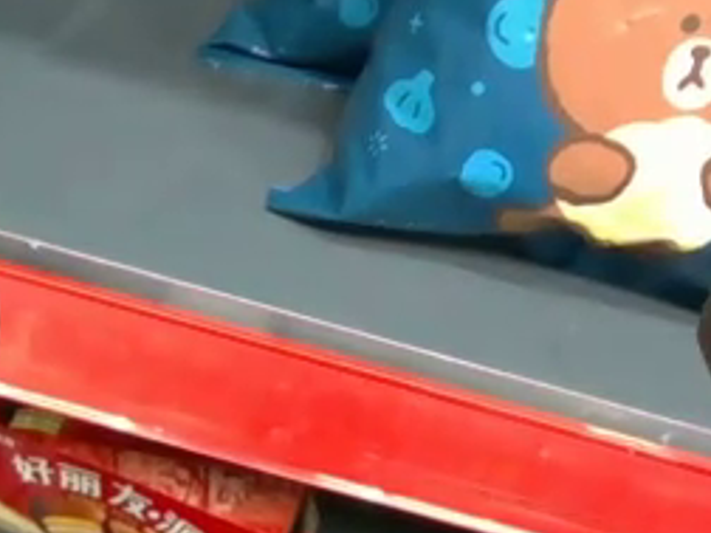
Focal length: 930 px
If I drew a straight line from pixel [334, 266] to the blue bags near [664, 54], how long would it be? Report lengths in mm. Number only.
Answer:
107
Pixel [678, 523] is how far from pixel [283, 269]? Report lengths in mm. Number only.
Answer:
137
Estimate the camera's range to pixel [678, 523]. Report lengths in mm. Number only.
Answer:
270
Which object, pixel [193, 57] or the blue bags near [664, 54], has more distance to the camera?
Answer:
pixel [193, 57]
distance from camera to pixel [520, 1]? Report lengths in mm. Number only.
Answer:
247
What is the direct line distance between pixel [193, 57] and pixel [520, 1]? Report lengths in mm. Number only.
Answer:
147
